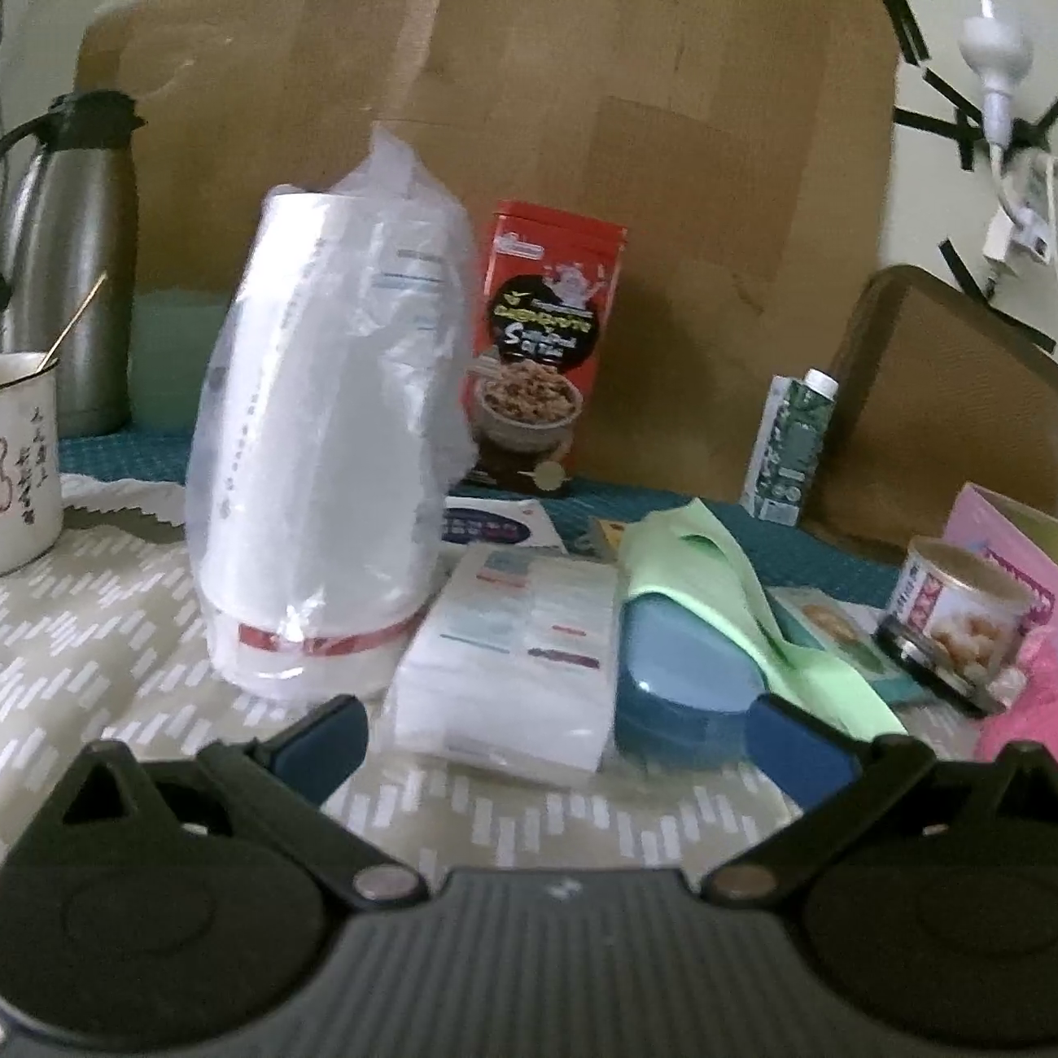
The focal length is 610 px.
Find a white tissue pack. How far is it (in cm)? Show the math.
Location: (518, 652)
Endpoints: (414, 639), (614, 680)
Size in pixels = √((614 - 414)² + (680 - 639)²) = 204 px
Actual size ≈ 6.1 cm
Distance = focal length × actual size / size in pixels = 610 × 6.1 / 204 = 18.2 cm
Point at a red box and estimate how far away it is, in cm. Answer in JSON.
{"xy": [542, 343], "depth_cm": 37.0}
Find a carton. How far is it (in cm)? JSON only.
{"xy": [790, 440], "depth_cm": 46.4}
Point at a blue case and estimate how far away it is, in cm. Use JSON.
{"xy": [680, 684], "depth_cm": 18.3}
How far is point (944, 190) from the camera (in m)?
0.433
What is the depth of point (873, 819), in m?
0.067
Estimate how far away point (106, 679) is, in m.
0.155
